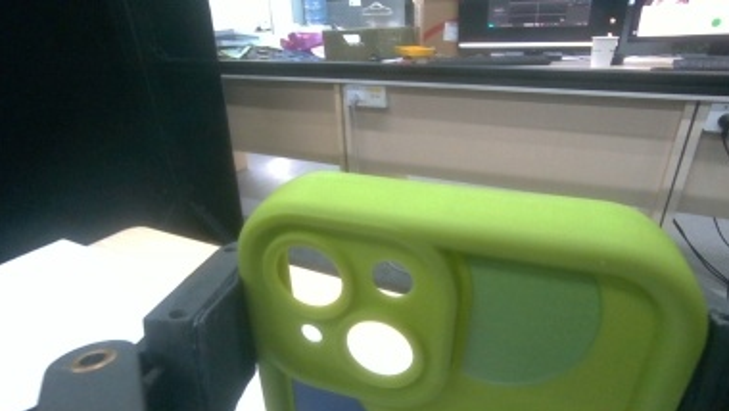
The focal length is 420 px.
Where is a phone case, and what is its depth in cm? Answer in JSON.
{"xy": [515, 354], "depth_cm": 6.2}
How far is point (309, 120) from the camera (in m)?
1.78
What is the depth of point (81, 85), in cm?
119.1
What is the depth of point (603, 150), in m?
1.38
